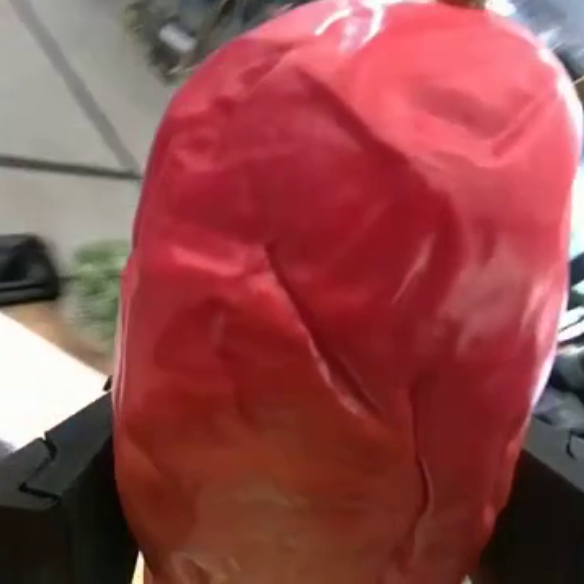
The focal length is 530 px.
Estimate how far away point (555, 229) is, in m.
0.063
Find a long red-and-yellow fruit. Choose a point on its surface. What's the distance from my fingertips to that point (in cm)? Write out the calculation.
Where the fingertips would meet: pixel (284, 387), depth ≈ 11.0 cm
Long red-and-yellow fruit: pixel (338, 291), depth ≈ 6.1 cm
Ahead = object depth − fingertip depth = 6.1 − 11.0 = -4.9 cm
Right of the fingertips ≈ 0.2 cm
Down from the fingertips ≈ -2.0 cm
Distance = √(ahead² + right² + down²) = √((-4.9)² + 0.2² + (-2.0)²) = 5.3 cm
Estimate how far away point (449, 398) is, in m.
0.064
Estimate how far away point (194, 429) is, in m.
0.066
